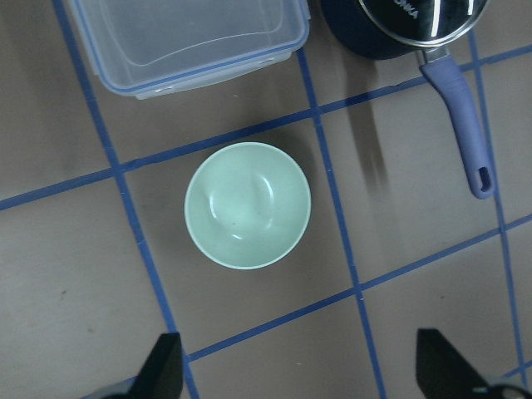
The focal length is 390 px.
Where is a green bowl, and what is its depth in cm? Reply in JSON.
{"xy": [248, 194], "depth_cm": 45.3}
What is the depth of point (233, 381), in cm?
48.6
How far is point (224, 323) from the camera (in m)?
0.474
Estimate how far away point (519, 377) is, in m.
0.610
